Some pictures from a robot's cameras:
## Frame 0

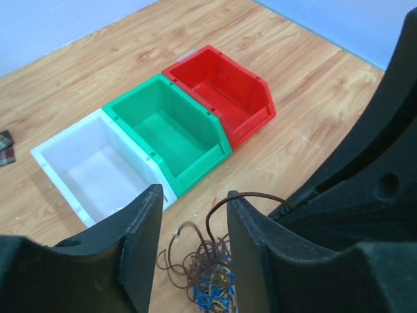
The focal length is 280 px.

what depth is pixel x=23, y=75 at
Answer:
0.565 m
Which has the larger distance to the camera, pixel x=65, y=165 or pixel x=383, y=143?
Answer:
pixel x=65, y=165
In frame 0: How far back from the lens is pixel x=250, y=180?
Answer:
0.475 m
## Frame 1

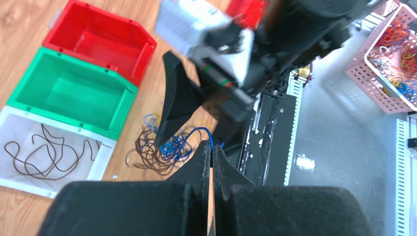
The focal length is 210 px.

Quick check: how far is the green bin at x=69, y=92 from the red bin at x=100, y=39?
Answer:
0.145 m
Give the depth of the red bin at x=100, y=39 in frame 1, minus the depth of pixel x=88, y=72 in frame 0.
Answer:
-0.089 m
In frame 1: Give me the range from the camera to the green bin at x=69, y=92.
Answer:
0.453 m
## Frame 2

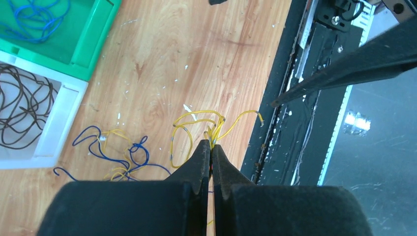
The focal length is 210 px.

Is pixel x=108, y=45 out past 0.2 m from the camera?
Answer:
yes
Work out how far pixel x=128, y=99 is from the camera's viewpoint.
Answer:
0.316 m
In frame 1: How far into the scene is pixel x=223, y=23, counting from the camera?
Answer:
0.141 m
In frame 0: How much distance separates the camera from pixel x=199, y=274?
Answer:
0.385 m
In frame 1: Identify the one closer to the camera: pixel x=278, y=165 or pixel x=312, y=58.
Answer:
pixel x=312, y=58
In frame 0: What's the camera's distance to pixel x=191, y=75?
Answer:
0.544 m
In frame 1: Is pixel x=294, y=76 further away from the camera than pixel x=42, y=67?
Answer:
yes
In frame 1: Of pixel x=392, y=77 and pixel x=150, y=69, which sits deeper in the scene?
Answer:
pixel x=392, y=77
